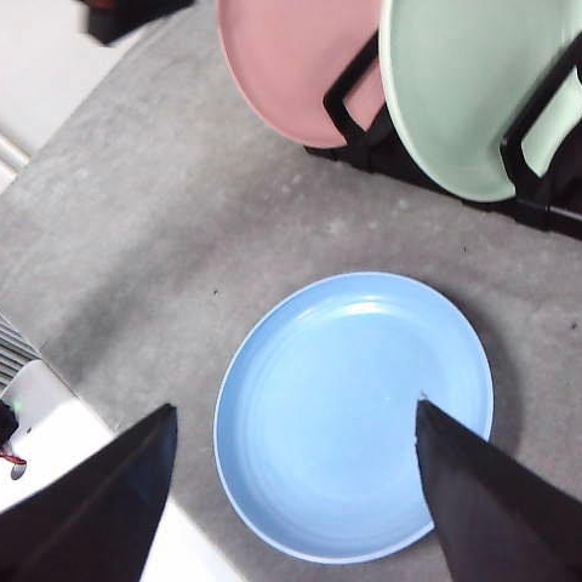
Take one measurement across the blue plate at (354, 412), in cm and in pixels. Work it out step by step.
True size: about 19.8 cm
Edge pixels: (269, 545), (429, 287)
Apparent size = sqrt((429 - 269)^2 + (545 - 287)^2) = 304 px
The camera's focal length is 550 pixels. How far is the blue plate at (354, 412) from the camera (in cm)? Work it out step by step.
Distance from the camera = focal length * true size / apparent size = 550 * 19.8 / 304 = 35.8 cm
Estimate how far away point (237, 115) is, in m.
0.645
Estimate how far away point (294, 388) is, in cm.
41.2
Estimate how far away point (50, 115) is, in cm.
149.2
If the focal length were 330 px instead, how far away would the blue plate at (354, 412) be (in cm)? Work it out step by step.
Distance from the camera = focal length * true size / apparent size = 330 * 19.8 / 304 = 21.5 cm
